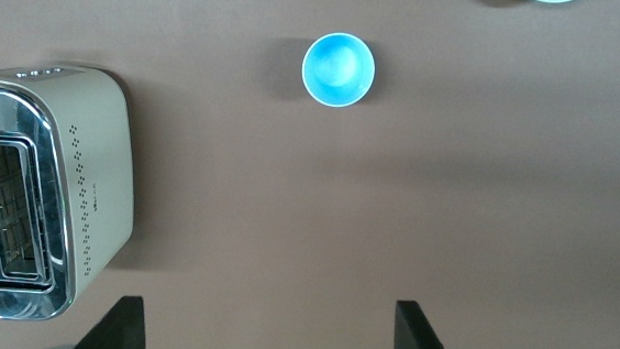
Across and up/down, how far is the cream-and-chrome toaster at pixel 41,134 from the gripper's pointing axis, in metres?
left 0.222m / up 0.067m
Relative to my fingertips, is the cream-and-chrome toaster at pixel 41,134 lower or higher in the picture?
higher
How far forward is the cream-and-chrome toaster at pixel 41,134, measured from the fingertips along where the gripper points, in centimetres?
~22.5cm
